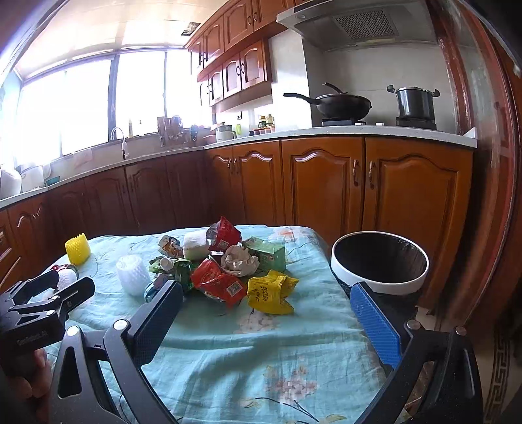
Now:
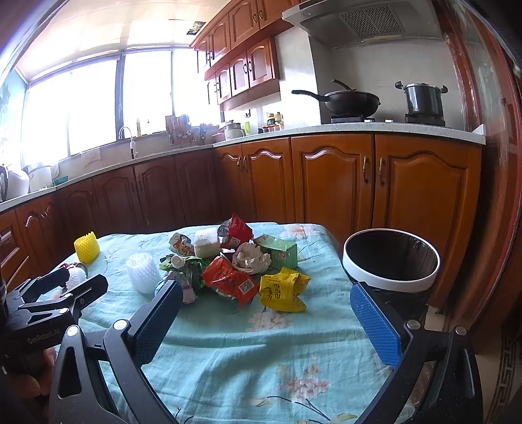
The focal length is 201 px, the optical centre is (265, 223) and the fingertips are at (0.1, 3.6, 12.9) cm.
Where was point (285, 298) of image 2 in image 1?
[273, 300]
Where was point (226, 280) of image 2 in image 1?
[214, 282]
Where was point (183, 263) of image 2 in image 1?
[172, 265]
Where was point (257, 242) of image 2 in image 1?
[245, 244]
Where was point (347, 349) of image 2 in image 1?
[335, 350]
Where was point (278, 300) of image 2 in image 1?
[265, 303]
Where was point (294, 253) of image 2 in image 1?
[282, 256]
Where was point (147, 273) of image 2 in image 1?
[137, 275]
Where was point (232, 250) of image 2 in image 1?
[220, 253]
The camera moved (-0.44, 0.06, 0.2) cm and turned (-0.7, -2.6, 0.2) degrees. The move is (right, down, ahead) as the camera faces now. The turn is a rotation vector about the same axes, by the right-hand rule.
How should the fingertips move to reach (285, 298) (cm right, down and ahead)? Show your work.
Match in image 1: (273, 300)
Lens distortion: small
With the camera's turn undone = (273, 300) rotated by (0.7, 2.6, -0.2) degrees = (282, 297)
Parallax in x = 282 − 285 = -3 px, too small to triangulate
Depth ≈ 24.2 cm
Right of the camera ≈ 2.6 cm
Down from the camera ≈ 9.4 cm
Offset = (right, down, depth) − fingertips = (2.6, 9.4, 24.2) − (0.1, 3.6, 12.9) = (2.5, 5.8, 11.3) cm
If I closed now, would that point be between the fingertips? no
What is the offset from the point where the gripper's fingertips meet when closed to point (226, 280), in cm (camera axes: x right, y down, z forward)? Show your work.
Match in image 1: (214, 282)
Lens distortion: small
With the camera's turn undone = (214, 282) rotated by (0.7, 2.6, -0.2) degrees = (224, 279)
Parallax in x = 224 − 226 = -2 px, too small to triangulate
Depth ≈ 26.9 cm
Right of the camera ≈ -5.4 cm
Down from the camera ≈ 7.8 cm
Offset = (right, down, depth) − fingertips = (-5.4, 7.8, 26.9) − (0.1, 3.6, 12.9) = (-5.5, 4.2, 14.0) cm
If I closed now, would that point be between the fingertips? no
